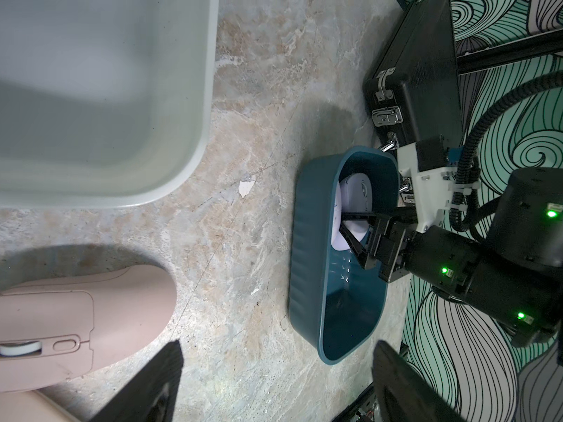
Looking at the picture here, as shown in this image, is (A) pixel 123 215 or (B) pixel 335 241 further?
(B) pixel 335 241

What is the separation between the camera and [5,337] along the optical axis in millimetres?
121

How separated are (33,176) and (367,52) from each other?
1.325ft

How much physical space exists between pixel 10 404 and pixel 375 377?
20.4cm

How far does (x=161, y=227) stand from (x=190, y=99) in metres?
0.099

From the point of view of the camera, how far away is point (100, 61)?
0.495 ft

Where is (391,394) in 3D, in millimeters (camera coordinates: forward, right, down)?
(79, 37, 58)

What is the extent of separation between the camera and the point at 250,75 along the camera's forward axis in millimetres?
228

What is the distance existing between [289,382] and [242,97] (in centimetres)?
34.9

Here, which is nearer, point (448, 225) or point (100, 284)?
point (100, 284)

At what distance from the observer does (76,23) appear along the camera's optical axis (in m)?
0.142

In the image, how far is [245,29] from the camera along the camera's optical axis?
0.717ft

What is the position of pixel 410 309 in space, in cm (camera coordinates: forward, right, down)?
(71.3, 38.6, 27.7)

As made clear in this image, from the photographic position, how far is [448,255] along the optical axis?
23.4 cm

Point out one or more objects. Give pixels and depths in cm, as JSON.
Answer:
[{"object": "white bin", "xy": [89, 109], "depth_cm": 15.1}, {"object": "pink mouse", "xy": [67, 321], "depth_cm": 13.2}]

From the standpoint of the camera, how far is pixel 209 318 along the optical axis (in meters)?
0.233

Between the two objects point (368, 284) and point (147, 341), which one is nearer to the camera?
point (147, 341)

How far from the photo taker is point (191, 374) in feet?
0.746
